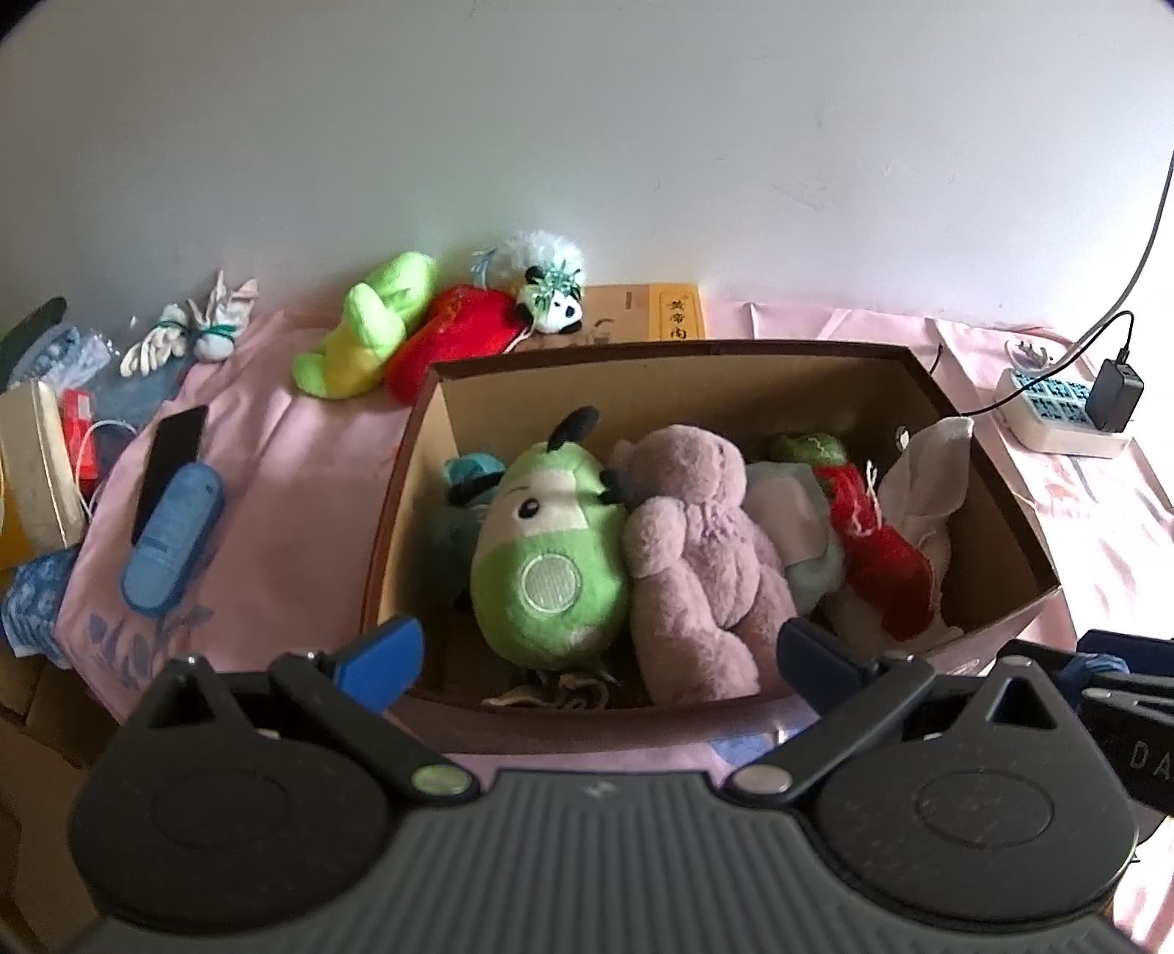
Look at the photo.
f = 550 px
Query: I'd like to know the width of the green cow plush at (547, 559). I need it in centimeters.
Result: About 6.1 centimeters
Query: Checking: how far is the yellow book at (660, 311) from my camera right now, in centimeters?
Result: About 52.6 centimeters
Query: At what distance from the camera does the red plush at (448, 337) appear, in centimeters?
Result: About 44.5 centimeters
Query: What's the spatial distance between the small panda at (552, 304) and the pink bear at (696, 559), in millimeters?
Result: About 340 millimeters
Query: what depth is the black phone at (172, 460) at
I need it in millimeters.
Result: About 413 millimeters
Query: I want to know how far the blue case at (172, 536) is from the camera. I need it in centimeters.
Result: About 34.3 centimeters
